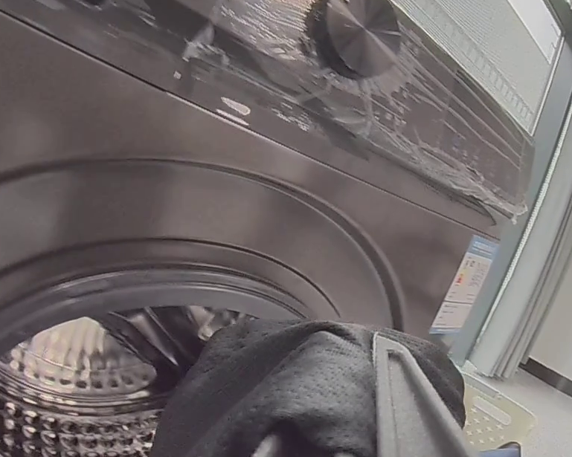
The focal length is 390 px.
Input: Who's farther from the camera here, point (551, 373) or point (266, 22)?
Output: Point (551, 373)
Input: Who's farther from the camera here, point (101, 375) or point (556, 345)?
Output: Point (556, 345)
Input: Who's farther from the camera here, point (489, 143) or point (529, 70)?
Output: Point (529, 70)
